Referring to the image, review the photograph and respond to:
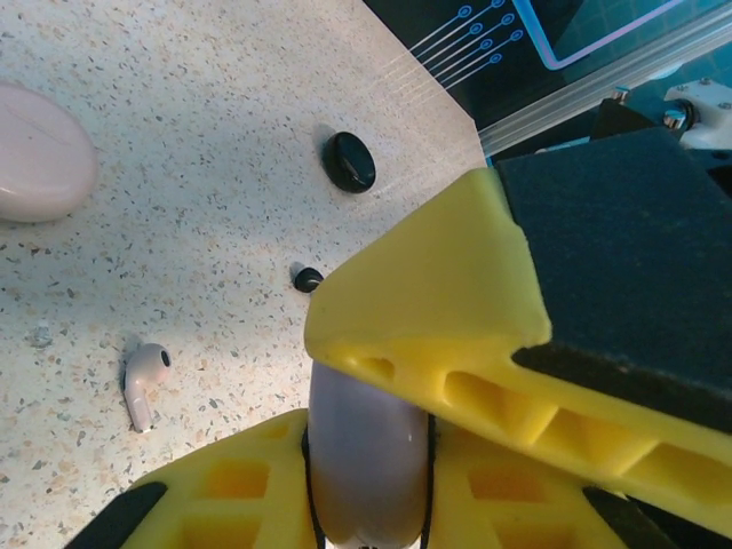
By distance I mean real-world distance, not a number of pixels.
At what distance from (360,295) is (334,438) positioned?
0.022 m

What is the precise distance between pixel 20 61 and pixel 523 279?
0.219m

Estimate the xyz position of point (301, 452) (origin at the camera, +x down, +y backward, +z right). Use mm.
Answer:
(29, -72, -11)

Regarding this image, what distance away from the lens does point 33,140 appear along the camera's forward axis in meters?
0.151

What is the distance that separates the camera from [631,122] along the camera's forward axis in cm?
12.5

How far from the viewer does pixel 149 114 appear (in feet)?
0.720

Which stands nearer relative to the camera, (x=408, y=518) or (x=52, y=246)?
(x=408, y=518)

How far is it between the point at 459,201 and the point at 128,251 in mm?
169

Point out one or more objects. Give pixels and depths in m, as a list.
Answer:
- black round disc (349, 160): 0.331 m

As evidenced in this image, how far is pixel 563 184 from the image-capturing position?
0.200 ft

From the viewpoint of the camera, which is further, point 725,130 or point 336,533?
point 725,130

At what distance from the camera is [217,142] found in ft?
0.828

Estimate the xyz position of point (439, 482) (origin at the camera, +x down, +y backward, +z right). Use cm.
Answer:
(3.1, -6.5, 1.1)

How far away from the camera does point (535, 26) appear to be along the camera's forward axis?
61.4cm

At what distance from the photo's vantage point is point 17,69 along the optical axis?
6.88 inches

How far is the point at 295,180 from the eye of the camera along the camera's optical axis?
30.1cm

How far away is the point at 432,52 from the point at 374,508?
666mm

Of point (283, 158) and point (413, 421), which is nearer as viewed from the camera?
point (413, 421)
